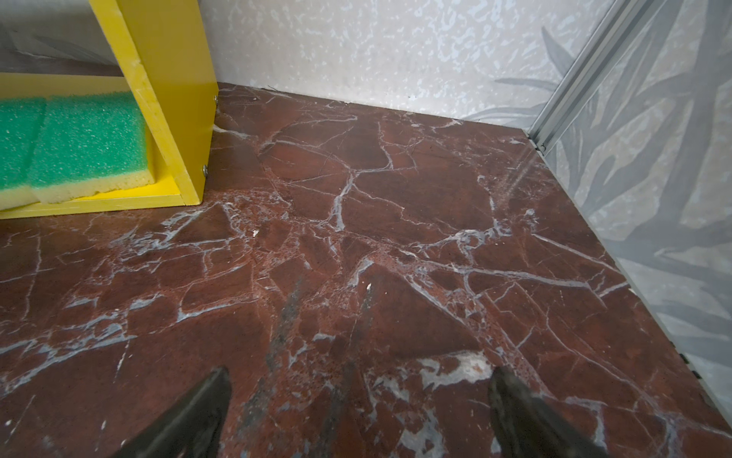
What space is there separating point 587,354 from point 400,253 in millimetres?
153

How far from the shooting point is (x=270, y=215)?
228 millimetres

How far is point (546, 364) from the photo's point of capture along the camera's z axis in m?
0.182

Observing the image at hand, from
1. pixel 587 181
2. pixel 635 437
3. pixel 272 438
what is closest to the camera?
pixel 272 438

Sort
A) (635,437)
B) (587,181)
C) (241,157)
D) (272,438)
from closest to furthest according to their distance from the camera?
(272,438) → (635,437) → (241,157) → (587,181)

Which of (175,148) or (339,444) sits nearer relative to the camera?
(339,444)

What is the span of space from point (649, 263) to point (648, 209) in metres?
0.058

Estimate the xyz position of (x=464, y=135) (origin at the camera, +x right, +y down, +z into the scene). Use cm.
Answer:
(15.3, -12.6, 36.3)

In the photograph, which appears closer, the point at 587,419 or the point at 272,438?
the point at 272,438

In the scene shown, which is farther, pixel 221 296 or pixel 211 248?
pixel 211 248

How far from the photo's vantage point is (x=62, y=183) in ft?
0.599

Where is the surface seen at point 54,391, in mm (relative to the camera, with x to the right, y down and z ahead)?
(-160, 80, 136)

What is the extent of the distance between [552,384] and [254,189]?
27.5 centimetres

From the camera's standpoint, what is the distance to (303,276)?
0.645 feet

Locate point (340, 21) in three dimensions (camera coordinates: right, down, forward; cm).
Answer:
(-2.1, -26.2, 34.4)

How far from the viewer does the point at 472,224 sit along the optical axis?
0.257m

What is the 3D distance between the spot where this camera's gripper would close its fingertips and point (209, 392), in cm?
4.7

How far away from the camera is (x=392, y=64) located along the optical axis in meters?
0.379

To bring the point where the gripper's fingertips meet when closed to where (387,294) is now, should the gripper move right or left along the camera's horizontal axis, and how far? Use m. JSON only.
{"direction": "right", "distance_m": 0.024}

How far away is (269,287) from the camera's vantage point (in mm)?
188

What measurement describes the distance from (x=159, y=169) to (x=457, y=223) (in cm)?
27.5

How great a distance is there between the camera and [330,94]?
0.408 meters

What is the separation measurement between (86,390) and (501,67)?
530 millimetres

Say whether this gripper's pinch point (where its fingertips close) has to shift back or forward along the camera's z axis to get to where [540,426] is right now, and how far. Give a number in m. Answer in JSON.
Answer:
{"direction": "back", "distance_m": 0.027}

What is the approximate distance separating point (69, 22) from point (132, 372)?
0.455 metres

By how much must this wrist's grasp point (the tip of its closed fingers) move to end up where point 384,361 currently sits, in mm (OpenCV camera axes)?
(19, 29, 73)

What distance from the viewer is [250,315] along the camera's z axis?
174mm
